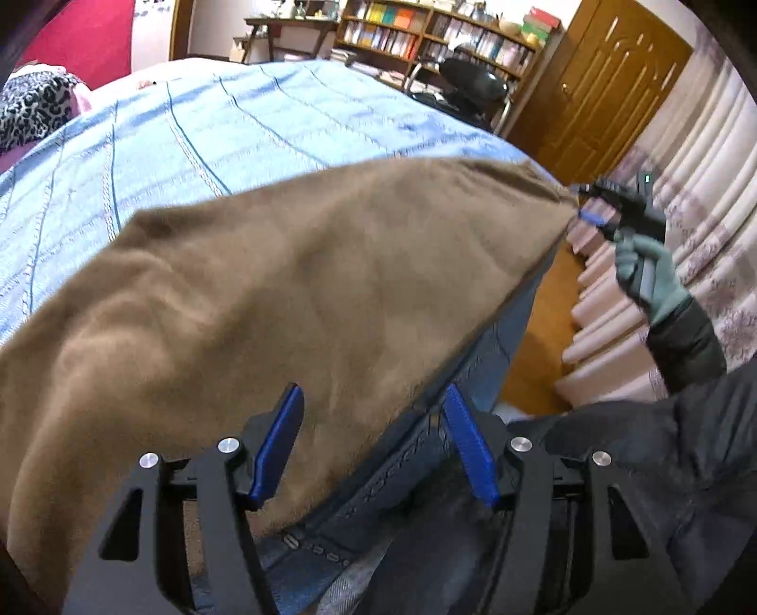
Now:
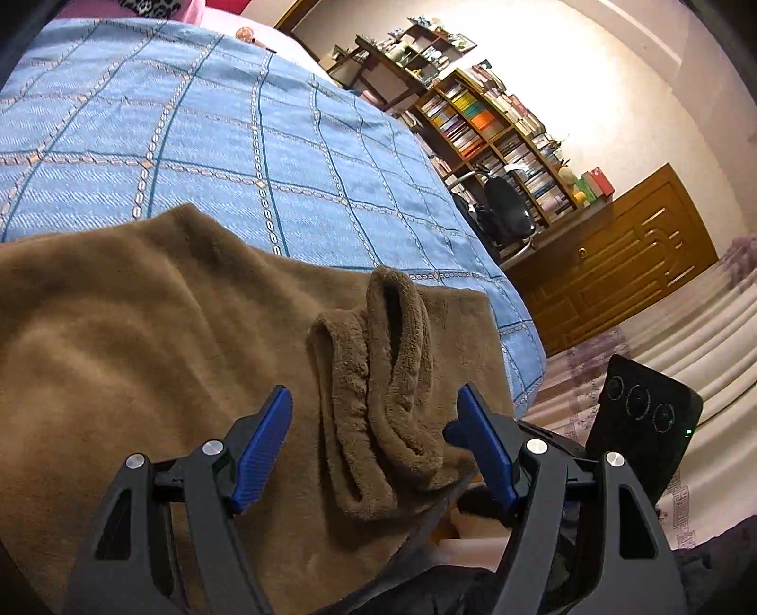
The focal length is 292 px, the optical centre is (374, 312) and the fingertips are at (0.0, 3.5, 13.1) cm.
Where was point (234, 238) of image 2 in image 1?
[176, 207]
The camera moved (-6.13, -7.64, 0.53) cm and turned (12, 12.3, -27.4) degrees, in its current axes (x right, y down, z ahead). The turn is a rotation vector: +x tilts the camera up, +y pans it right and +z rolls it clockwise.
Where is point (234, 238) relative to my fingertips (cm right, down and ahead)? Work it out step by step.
Same point in image 1: (176, 207)
Lens distortion: too large to triangulate
Depth by eye ≈ 17.2 cm
Right of the camera ≈ -9.2 cm
Down from the camera ≈ -4.9 cm
Offset = (right, down, depth) − fingertips = (-9.2, -4.9, 17.2) − (0.0, 3.5, 13.1) = (-9.2, -8.4, 4.1) cm
Between the fingers? no
